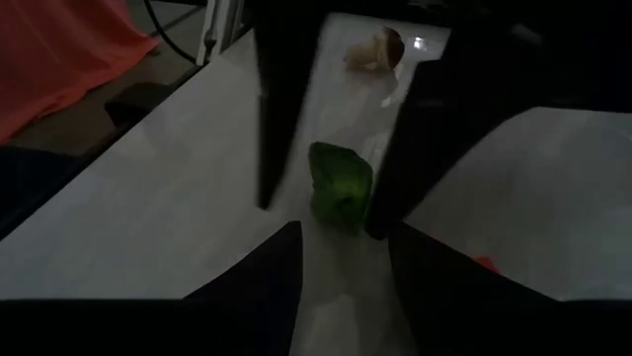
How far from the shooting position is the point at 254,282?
6.4 cm

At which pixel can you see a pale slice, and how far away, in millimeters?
(375, 47), 207 millimeters

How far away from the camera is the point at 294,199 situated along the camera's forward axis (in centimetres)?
13.6

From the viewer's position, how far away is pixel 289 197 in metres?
0.137

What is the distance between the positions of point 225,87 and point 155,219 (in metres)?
0.096

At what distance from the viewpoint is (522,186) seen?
0.136 metres

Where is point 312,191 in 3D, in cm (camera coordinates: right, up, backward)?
(-0.3, -0.5, -13.8)

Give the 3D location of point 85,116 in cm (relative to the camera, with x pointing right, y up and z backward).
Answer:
(-116.9, 32.1, -158.7)

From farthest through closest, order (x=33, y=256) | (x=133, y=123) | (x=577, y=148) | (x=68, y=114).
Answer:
1. (x=68, y=114)
2. (x=133, y=123)
3. (x=577, y=148)
4. (x=33, y=256)

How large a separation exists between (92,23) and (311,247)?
7.410 feet

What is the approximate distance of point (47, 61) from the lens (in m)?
1.636

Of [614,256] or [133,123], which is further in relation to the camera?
[133,123]

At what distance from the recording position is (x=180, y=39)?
2014mm

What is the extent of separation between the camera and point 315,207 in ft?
0.413

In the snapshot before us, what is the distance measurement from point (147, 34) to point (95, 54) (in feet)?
1.176

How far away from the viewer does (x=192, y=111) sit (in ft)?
0.591

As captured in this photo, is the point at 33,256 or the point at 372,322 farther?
the point at 33,256

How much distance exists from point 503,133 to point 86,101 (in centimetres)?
205.1
